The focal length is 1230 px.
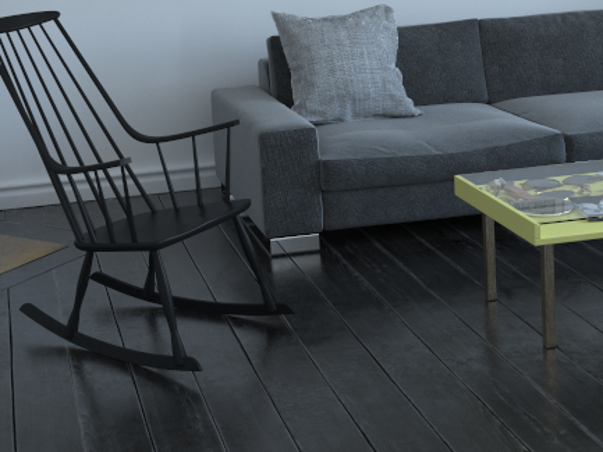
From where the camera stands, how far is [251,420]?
3291mm

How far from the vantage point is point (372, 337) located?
12.5 feet

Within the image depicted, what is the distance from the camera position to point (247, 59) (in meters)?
5.57

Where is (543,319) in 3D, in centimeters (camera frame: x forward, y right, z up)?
(368, 69, -26)

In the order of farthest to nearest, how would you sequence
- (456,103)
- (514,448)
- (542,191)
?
(542,191) → (456,103) → (514,448)

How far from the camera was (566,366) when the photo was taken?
357 centimetres

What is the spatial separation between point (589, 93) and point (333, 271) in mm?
1660

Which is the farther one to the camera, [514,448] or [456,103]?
[456,103]

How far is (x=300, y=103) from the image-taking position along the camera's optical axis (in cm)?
499

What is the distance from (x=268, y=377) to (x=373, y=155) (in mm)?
1307

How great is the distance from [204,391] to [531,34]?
8.82 feet

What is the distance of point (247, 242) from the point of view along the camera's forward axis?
3904 mm

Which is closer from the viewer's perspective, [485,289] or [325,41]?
[485,289]

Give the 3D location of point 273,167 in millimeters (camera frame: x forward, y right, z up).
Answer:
(4521, -102, 215)

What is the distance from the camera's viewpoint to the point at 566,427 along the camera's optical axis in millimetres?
3200

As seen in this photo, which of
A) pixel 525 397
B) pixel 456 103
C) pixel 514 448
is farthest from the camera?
pixel 456 103

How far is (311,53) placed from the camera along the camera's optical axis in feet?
16.4

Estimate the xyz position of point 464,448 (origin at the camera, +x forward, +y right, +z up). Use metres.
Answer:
(3.11, 0.39, -0.53)

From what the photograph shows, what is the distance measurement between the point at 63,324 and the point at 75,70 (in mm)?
1849

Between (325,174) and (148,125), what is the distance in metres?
1.28

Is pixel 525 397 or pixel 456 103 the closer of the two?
pixel 525 397

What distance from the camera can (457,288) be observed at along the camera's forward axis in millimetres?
4214

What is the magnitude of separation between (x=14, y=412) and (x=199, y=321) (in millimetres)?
764
